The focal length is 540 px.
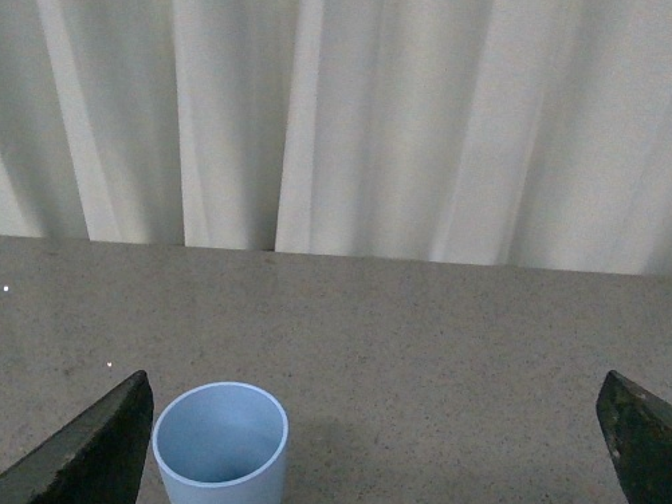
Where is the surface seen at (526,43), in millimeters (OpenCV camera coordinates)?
(189, -207, 545)

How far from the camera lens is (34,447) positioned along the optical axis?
0.41 metres

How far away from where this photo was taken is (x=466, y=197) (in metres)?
0.64

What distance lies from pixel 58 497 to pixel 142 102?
2.090ft

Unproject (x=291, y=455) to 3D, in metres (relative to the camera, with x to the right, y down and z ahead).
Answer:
(-0.035, 0.161, 0.415)

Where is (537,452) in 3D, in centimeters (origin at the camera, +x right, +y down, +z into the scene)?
(16.1, 16.1, 42.5)

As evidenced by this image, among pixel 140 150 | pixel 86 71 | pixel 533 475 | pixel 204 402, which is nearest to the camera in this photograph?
pixel 204 402

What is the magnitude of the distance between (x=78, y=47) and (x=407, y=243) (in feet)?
1.44

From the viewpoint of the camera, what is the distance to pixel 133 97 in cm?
63.1

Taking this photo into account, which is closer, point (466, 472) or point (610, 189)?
point (466, 472)

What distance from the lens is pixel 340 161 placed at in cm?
63.1

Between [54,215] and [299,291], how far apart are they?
381mm

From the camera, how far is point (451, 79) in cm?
58.6

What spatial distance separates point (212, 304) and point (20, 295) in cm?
22.6

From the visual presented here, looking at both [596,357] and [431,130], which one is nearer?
[596,357]

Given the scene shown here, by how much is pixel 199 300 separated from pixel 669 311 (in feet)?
1.75

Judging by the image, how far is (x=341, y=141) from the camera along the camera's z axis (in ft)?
2.03

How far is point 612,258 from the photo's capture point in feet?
2.21

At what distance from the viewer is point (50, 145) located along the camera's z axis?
26.58 inches

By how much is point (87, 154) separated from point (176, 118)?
0.11m

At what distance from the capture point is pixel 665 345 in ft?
1.82

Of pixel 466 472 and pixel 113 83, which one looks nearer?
pixel 466 472

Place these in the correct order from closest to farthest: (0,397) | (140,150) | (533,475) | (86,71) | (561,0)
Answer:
(533,475) → (0,397) → (561,0) → (86,71) → (140,150)
